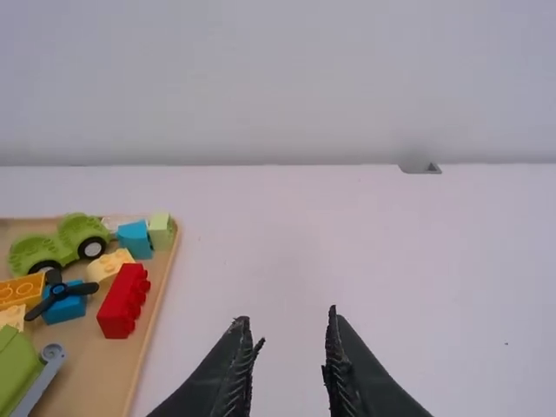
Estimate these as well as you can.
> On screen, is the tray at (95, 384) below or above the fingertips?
The tray at (95, 384) appears below the fingertips in the photo.
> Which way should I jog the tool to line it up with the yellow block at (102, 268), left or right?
left
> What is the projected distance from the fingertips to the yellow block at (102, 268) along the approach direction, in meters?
0.213 m in the pointing direction.
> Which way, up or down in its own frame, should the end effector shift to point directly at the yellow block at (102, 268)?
Move the gripper down.
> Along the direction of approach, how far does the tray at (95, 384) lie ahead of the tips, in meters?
Around 0.111 m to go.
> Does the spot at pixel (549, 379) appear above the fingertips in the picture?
No.
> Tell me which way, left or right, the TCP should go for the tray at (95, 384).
I'm going with left.
